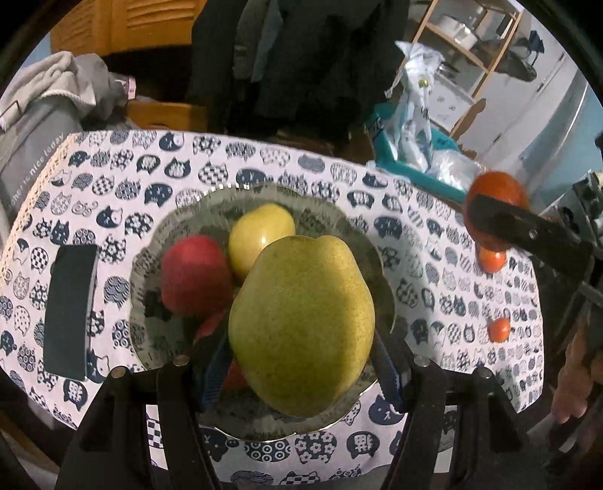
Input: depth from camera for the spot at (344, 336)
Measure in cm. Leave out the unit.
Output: 7.5
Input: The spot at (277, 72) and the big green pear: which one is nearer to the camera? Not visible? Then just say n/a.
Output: big green pear
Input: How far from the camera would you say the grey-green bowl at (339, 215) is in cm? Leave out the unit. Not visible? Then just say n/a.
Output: 24.5
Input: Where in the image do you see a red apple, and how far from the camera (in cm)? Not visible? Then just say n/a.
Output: (194, 275), 16.9 centimetres
